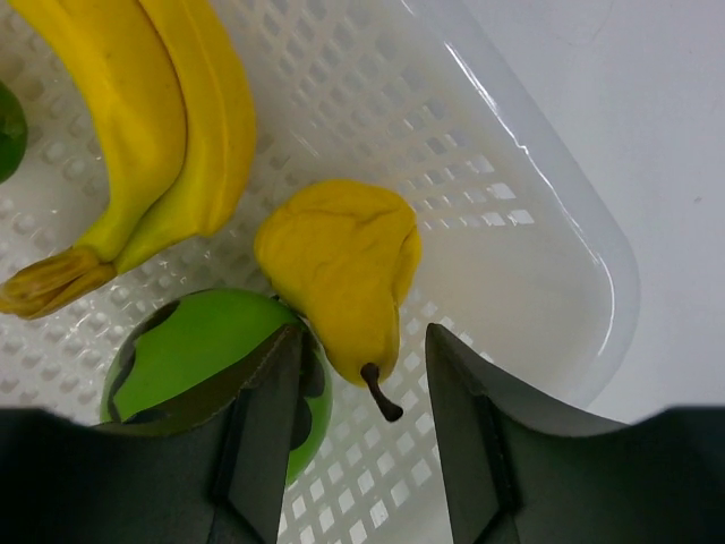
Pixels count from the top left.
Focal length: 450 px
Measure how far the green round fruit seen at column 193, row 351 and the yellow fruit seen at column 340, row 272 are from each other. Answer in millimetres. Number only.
54
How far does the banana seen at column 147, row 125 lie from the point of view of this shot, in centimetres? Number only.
12.5
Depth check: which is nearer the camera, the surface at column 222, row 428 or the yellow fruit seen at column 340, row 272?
surface at column 222, row 428
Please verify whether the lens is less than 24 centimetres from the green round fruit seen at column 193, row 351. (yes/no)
yes
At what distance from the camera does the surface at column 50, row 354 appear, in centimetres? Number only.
20.1
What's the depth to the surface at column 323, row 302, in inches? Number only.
5.7
